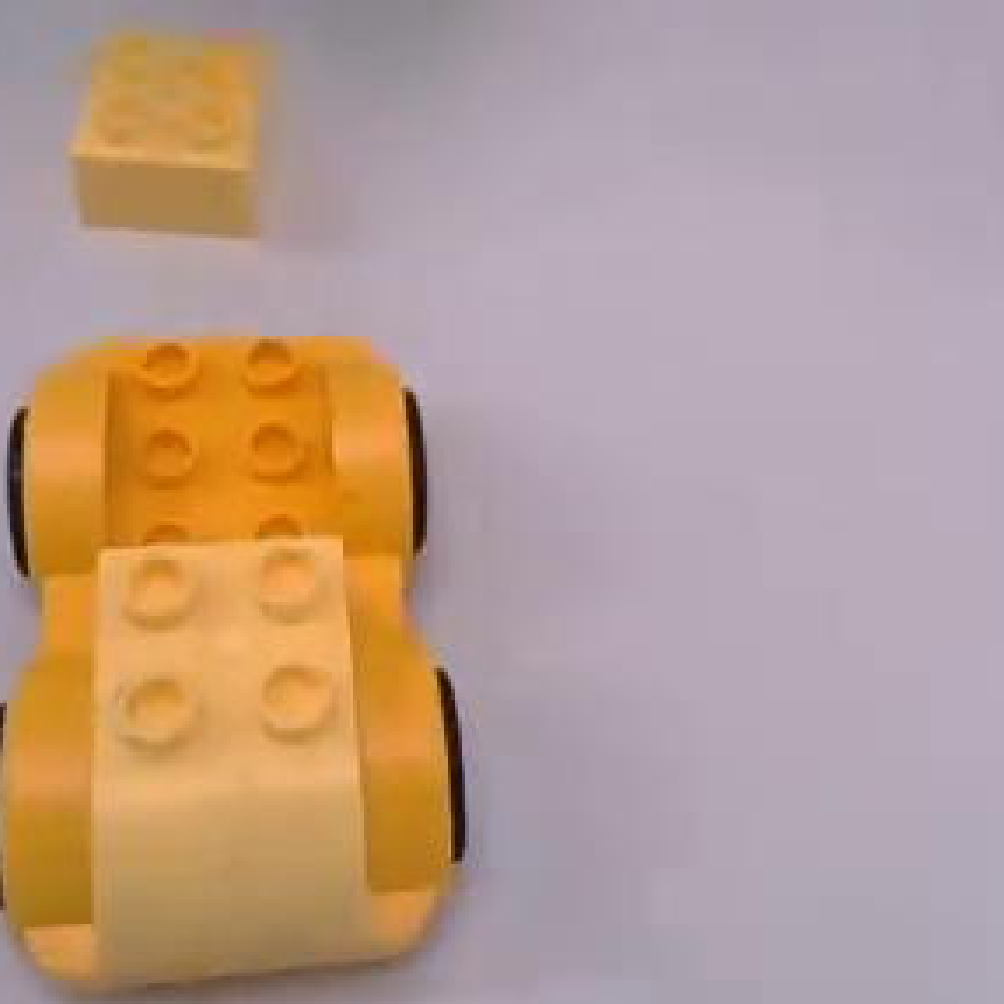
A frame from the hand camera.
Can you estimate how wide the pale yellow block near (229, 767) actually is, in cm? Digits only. 3
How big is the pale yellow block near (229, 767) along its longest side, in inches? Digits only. 2
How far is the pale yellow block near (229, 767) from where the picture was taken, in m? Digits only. 0.16
